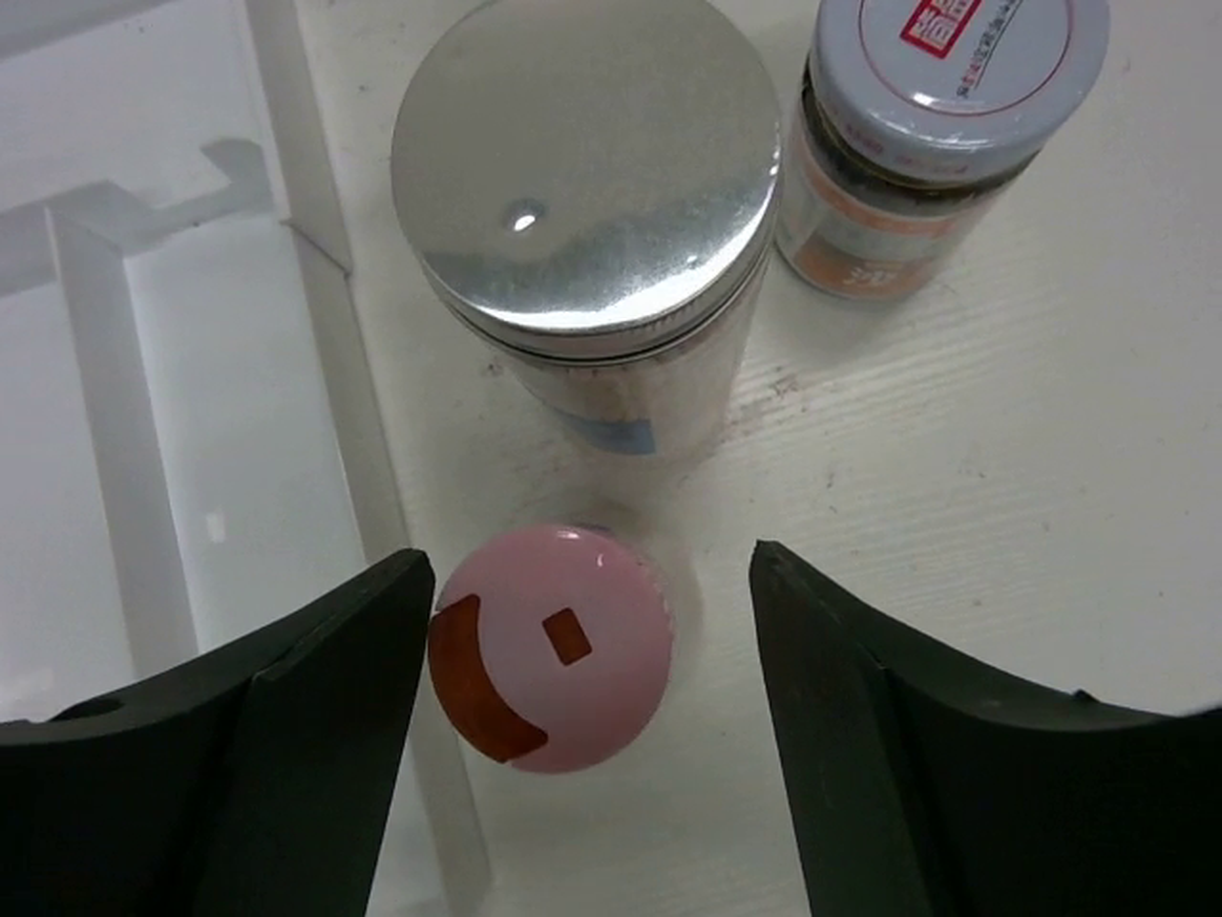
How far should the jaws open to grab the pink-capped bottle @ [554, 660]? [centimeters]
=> 4.5
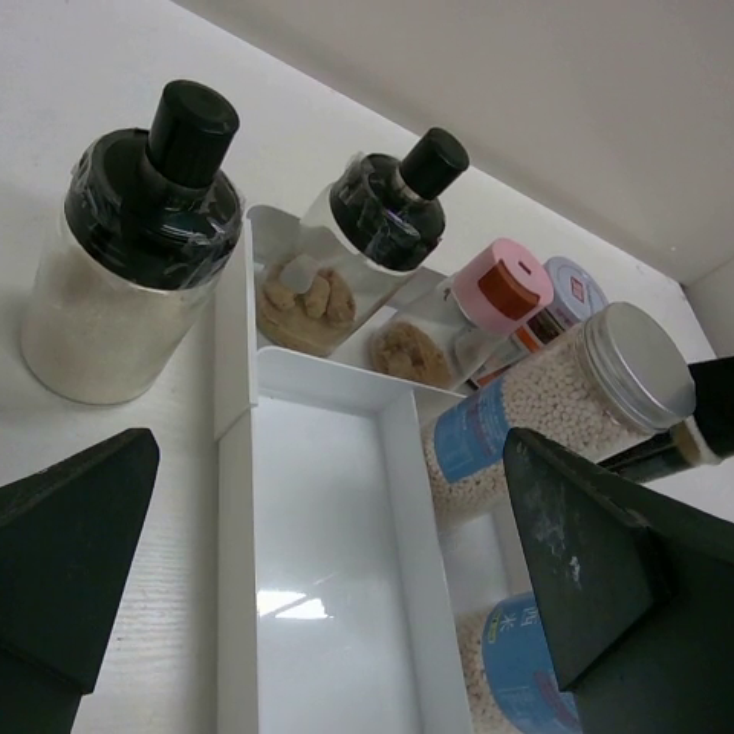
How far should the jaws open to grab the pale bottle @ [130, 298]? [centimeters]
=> 5.6
